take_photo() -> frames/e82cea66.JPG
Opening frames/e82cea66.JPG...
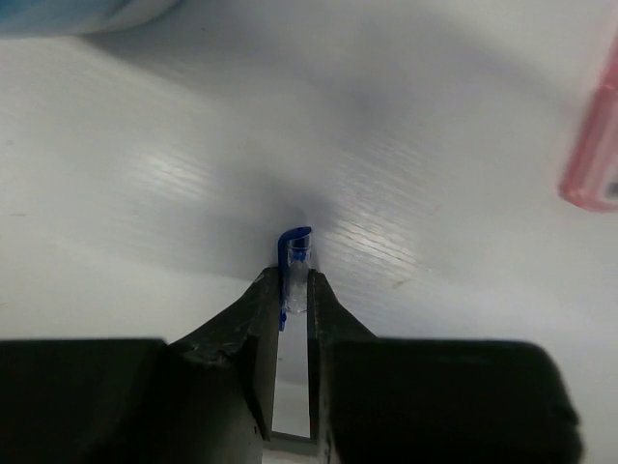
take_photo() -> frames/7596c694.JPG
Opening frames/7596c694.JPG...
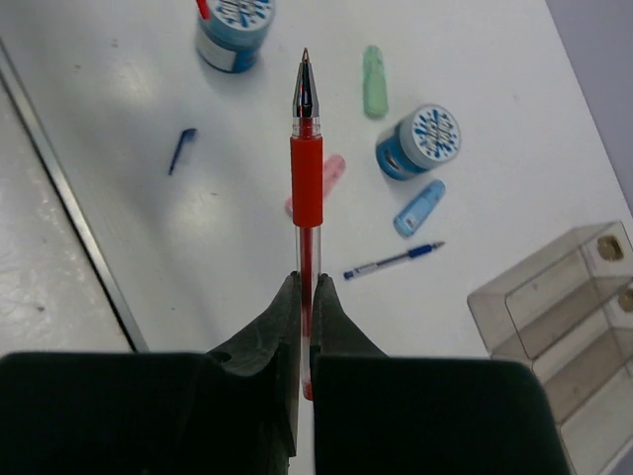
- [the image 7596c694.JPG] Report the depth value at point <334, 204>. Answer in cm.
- The z-distance from the camera to point <334, 204> is 41.8cm.
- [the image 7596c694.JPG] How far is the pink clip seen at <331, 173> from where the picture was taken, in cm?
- The distance between the camera and the pink clip seen at <331, 173> comes out to 41.1cm.
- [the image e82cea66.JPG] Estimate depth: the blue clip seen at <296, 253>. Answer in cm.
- The blue clip seen at <296, 253> has a depth from the camera of 14.0cm.
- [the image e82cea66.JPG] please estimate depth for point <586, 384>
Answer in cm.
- Seen from the camera, point <586, 384> lies at a depth of 21.0cm.
